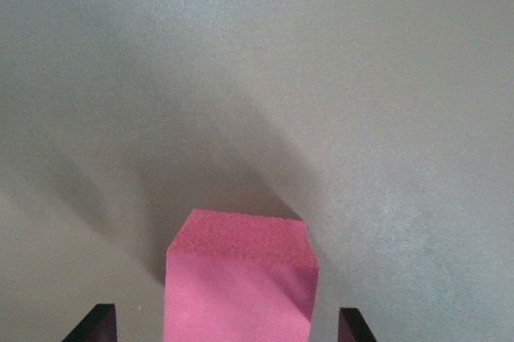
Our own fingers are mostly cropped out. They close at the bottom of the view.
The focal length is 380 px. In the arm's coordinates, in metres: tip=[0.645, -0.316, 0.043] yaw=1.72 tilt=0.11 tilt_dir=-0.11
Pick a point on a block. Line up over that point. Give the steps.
Block: at (238, 313)
Spot straight below the gripper: (228, 327)
Gap right in the picture ≈ 0.006 m
Gap up in the picture ≈ 0.014 m
Picture right, in the arm's axes = (cos(yaw), sin(yaw)) = (cos(1.72), sin(1.72)) = (-0.149, 0.989)
Picture up, in the arm's axes = (-sin(yaw), cos(yaw)) = (-0.989, -0.149)
Move = gap right · picture right + gap up · picture up = 0.006 · (-0.149, 0.989) + 0.014 · (-0.989, -0.149) = (-0.015, 0.004) m
Target = tip + move = (0.645, -0.316) + (-0.015, 0.004) = (0.630, -0.312) m
Distance to move = √((-0.015)² + 0.004²) = 0.016 m
Lined up before moving (within 0.02 m)? 0.016 < 0.02, so yes
